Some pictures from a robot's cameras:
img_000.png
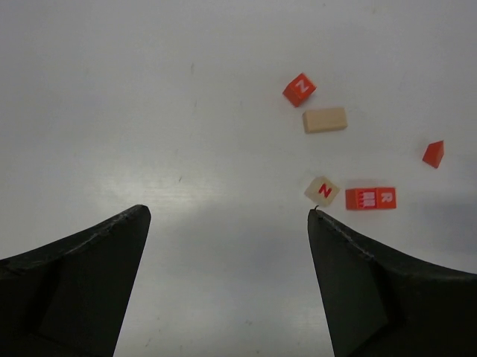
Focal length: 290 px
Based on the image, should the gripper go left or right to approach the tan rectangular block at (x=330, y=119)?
right
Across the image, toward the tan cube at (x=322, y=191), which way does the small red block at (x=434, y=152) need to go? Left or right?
left
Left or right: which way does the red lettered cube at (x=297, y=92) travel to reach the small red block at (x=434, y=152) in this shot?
right
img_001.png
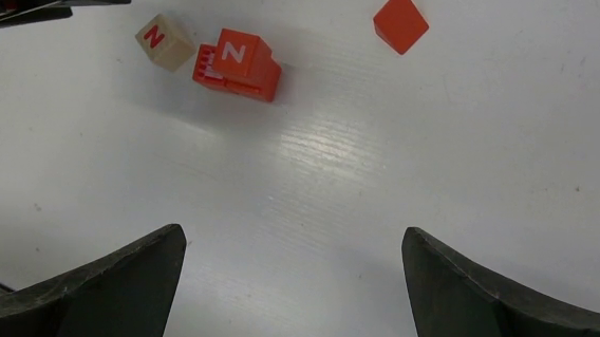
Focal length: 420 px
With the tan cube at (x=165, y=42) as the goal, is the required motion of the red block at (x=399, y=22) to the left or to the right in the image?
left
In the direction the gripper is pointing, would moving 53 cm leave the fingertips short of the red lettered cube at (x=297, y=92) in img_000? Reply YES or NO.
NO
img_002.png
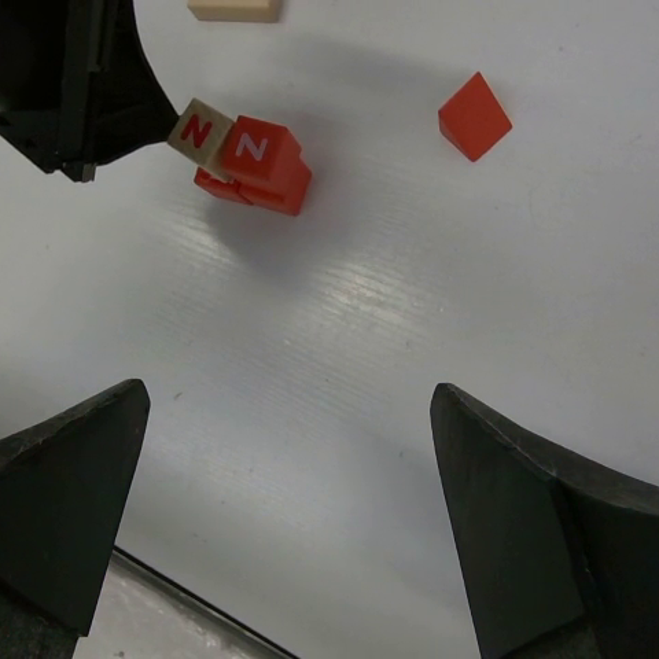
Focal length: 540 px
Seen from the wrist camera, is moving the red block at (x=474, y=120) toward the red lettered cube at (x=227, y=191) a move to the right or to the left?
left
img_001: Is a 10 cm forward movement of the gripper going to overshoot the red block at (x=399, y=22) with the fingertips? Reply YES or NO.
NO
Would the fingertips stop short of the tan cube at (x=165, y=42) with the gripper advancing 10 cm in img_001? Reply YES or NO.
YES
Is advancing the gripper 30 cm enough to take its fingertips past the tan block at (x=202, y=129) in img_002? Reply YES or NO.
YES
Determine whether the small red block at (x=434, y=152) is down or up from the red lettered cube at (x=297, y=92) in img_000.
down
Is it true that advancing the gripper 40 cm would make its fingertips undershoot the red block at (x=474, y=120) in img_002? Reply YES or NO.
NO
